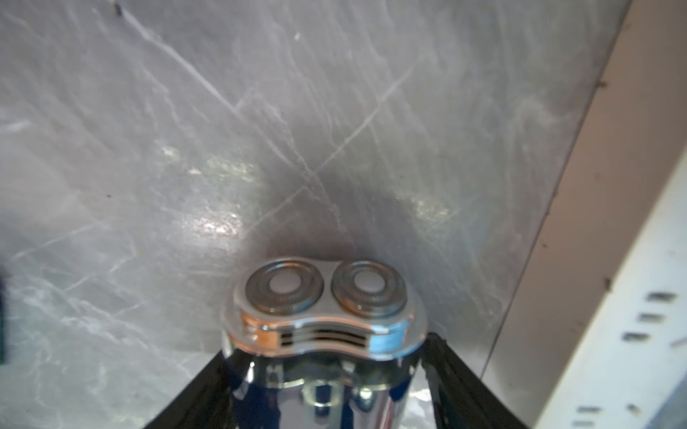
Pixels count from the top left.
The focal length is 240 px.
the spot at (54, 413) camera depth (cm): 10.8
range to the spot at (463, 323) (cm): 9.6
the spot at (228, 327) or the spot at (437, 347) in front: spot at (228, 327)
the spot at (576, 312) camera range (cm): 7.1
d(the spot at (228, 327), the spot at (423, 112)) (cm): 7.9
